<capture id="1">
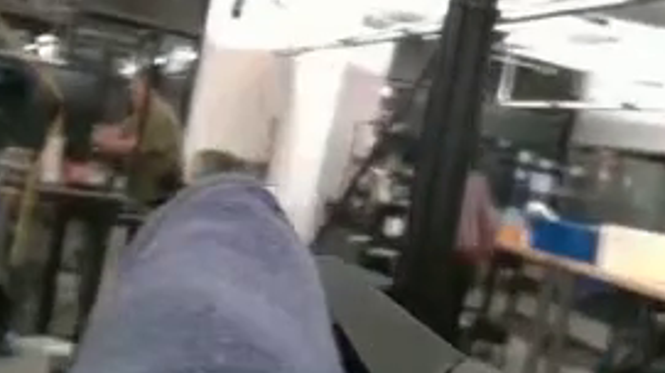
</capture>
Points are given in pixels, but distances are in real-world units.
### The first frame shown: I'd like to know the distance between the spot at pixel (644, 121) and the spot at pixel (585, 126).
0.36 m

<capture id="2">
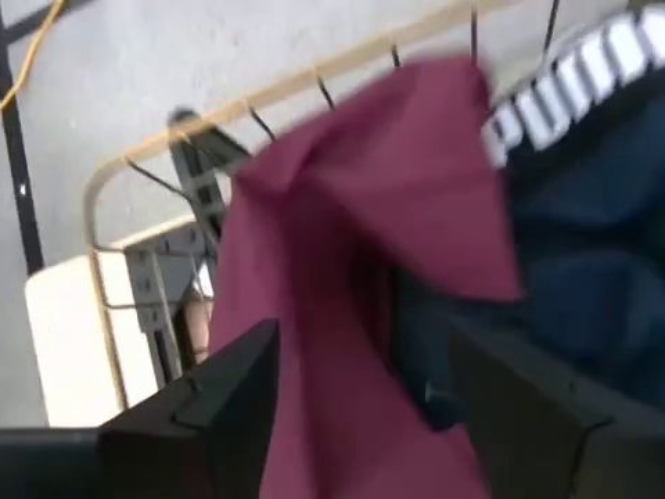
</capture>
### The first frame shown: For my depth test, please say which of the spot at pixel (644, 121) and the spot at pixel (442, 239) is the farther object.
The spot at pixel (644, 121)

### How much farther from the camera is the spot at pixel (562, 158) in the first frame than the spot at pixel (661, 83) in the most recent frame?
5.37 m

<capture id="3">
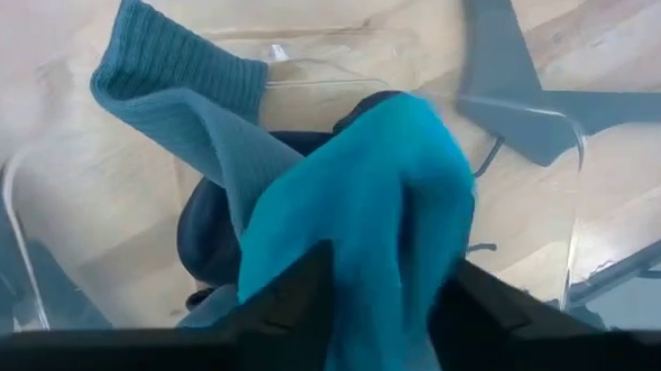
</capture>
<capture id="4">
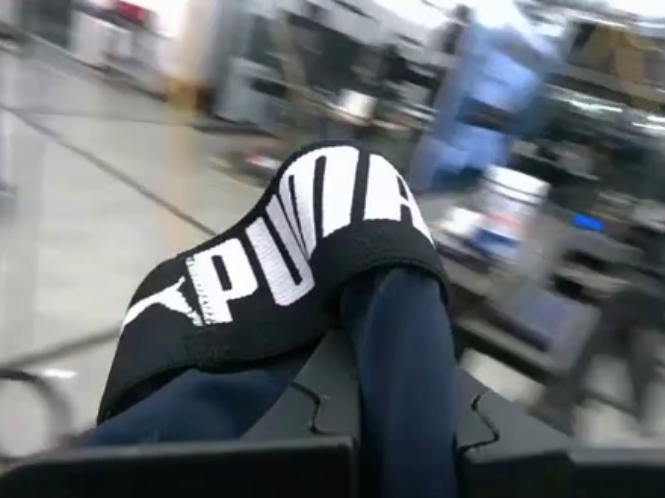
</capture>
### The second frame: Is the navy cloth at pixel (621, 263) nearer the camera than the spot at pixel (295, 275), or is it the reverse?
The navy cloth at pixel (621, 263)

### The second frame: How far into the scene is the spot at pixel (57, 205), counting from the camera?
1.48 m

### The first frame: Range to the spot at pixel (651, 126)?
5.44 m

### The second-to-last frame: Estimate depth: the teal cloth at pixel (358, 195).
0.09 m

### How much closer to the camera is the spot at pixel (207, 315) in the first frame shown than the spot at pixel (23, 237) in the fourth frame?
2.68 m

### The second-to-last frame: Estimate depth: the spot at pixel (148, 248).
0.21 m

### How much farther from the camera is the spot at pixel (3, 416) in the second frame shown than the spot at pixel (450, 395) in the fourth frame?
1.38 m

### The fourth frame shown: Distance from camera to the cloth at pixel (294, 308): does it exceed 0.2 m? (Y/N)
N

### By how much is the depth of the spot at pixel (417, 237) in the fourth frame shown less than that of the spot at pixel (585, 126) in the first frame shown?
5.42 m

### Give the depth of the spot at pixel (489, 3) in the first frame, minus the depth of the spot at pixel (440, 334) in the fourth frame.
0.55 m

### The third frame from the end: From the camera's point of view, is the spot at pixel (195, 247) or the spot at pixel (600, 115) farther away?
The spot at pixel (195, 247)

